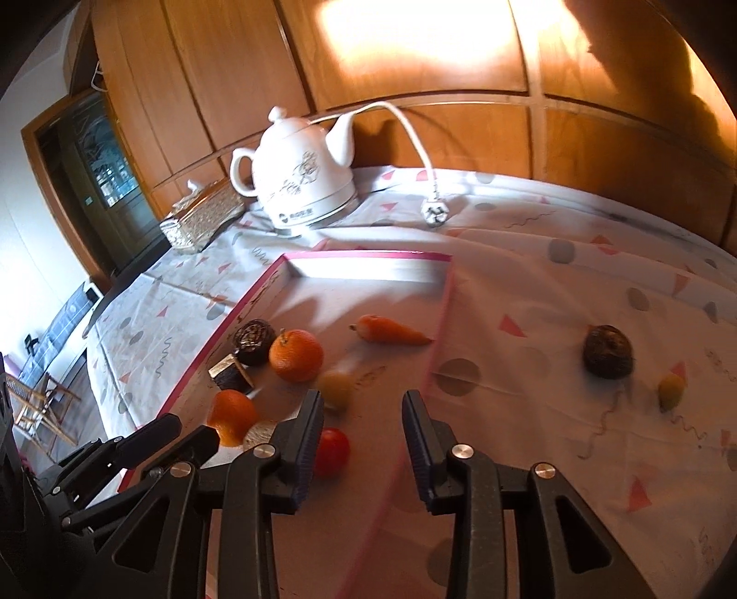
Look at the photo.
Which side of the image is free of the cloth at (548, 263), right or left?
left
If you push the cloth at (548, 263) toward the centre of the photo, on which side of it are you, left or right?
right
